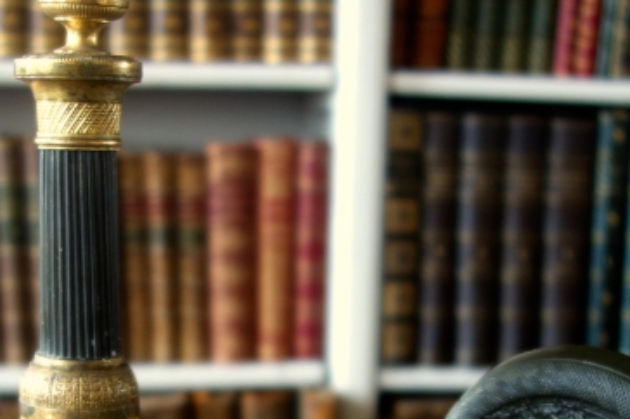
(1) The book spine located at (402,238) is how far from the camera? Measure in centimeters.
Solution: 171.9cm
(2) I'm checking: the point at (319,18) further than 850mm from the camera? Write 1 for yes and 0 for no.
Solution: 1
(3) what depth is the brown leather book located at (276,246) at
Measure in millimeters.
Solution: 1727mm
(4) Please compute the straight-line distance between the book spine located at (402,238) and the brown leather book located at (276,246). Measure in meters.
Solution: 0.110m
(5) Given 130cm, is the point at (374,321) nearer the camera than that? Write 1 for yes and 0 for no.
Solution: 0
